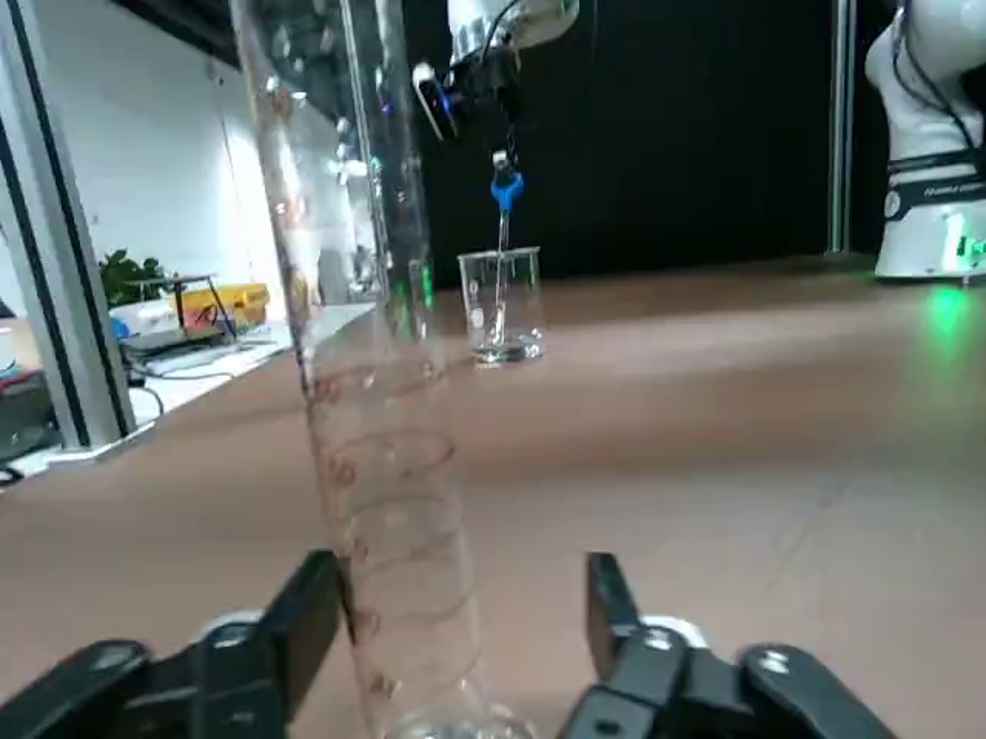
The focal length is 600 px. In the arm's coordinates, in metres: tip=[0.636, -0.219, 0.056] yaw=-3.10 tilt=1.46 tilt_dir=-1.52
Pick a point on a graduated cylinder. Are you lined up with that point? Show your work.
Graduated cylinder: at (393, 508)
Spot straight below the gripper: below the image
Offset right in the image ≈ -0.010 m
Offset up in the image ≈ -0.023 m (measured in the arm's xy plane; from this camera angle, the point appears above the landing spot)
Image right, in the arm's axes = (cos(yaw), sin(yaw)) = (cos(-3.10), sin(-3.10)) = (-0.999, -0.042)
Image up, in the arm's axes = (-sin(yaw), cos(yaw)) = (0.042, -0.999)
Move = offset right × image right + offset up × image up = -0.010 × (-0.999, -0.042) + (-0.023) × (0.042, -0.999) = (0.009, 0.023) m
New position = tip + move = (0.636, -0.219) + (0.009, 0.023) = (0.645, -0.196) m
Length of the move = √(0.009² + 0.023²) = 0.025 m
Lined up (within 0.02 m)? 0.025 ≥ 0.02, so no
